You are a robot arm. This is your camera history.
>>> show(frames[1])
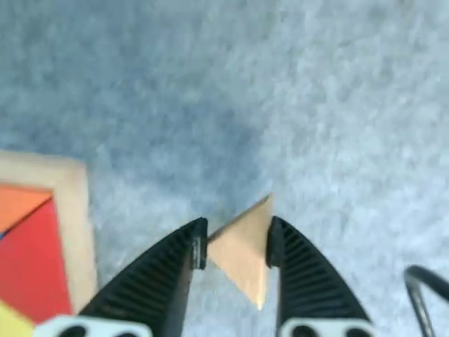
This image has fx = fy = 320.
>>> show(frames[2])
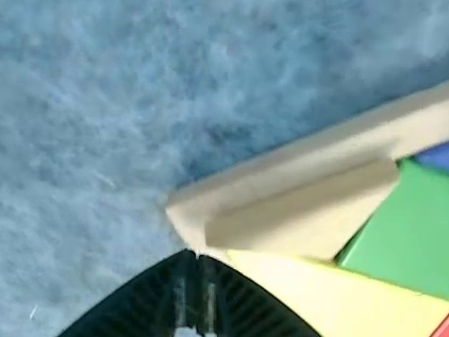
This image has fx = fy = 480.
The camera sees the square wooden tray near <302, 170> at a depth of 5in.
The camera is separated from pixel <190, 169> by 5in.
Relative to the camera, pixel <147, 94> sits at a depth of 5in.
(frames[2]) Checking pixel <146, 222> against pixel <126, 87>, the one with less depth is pixel <126, 87>.
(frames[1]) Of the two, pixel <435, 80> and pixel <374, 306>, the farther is pixel <374, 306>.
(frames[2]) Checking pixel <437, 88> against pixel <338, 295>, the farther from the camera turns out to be pixel <338, 295>.
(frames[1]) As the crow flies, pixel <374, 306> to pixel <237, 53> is 5in.
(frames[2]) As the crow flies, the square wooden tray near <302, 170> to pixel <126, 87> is 2in.
